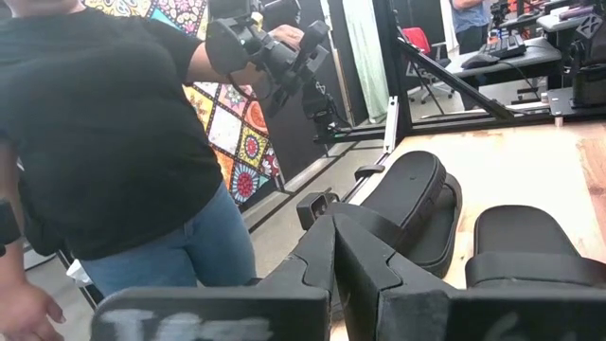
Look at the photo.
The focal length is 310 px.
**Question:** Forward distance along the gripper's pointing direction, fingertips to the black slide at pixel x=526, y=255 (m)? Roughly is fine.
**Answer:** ~0.10 m

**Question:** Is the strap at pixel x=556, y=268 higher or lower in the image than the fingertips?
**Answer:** lower

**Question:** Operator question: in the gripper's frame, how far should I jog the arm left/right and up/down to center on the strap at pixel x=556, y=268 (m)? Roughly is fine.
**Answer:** right 0.17 m; down 0.08 m

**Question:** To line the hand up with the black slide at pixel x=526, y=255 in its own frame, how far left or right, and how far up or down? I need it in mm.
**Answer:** right 159 mm; down 84 mm

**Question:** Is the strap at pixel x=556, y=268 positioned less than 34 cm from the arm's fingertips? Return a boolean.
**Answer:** true

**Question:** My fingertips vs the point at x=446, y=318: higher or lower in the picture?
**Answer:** higher

